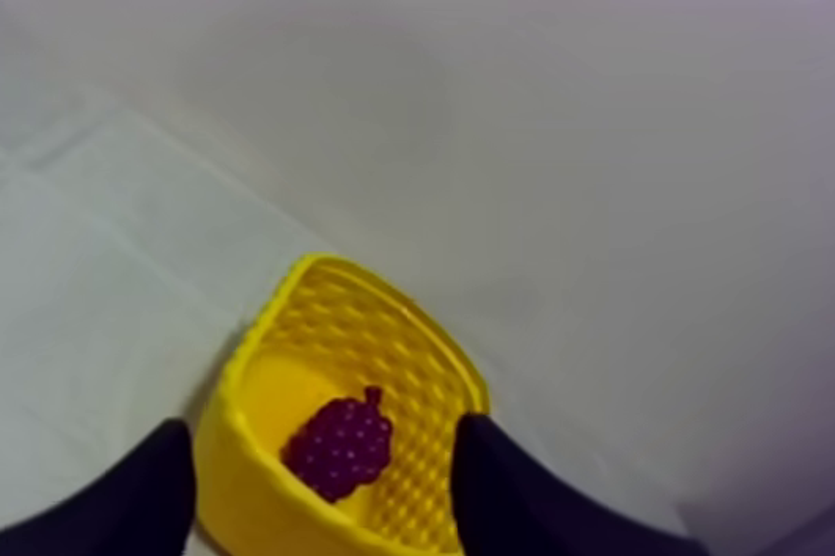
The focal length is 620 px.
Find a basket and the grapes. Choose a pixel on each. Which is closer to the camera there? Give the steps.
Basket: pixel (260, 504), depth ~ 29.0 cm
Grapes: pixel (343, 443), depth ~ 40.8 cm
Depths: 29.0 < 40.8
Answer: basket
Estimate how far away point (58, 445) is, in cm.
32.2
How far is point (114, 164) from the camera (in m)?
0.516
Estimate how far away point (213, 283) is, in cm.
50.0
